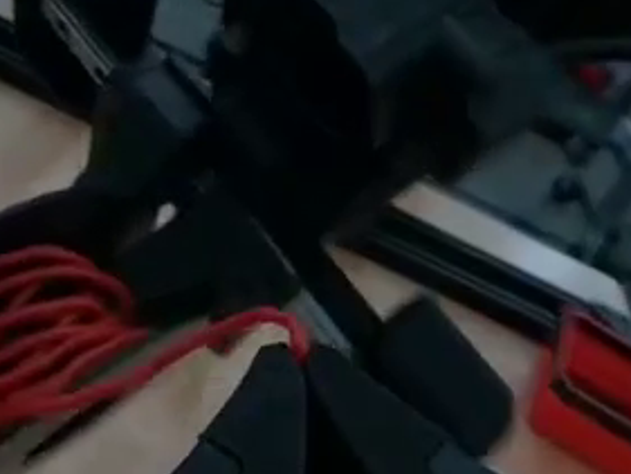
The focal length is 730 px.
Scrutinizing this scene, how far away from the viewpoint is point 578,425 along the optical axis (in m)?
0.525

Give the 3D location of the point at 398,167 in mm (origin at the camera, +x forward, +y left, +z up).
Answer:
(185, -20, 17)

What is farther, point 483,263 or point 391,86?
point 483,263

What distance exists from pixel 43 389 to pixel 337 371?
0.064 metres

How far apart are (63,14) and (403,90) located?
0.347 feet

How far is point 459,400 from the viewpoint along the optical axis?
0.174 meters

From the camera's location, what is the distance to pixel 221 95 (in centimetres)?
18.8

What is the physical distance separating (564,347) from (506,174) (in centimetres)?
239.9

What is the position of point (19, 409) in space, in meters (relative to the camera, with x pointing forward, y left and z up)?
(0.124, 0.053, -0.031)

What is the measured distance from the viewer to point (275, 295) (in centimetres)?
17.5

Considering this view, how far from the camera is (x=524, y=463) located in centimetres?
51.2

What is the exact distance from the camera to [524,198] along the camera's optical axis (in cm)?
274.9

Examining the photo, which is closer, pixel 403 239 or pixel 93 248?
pixel 93 248

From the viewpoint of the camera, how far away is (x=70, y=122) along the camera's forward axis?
0.587 metres

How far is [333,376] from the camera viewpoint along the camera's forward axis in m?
0.089

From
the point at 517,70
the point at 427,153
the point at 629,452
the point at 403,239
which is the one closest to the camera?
the point at 517,70

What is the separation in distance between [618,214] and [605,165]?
45.0 cm

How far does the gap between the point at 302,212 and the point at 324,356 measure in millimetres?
93

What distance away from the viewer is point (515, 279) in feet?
2.191

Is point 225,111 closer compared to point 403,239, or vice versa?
point 225,111

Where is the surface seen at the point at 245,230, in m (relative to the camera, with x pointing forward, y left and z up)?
(0.173, 0.017, 0.002)

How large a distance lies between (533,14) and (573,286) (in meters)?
0.586

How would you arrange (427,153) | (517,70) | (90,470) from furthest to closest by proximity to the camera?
(90,470) → (427,153) → (517,70)
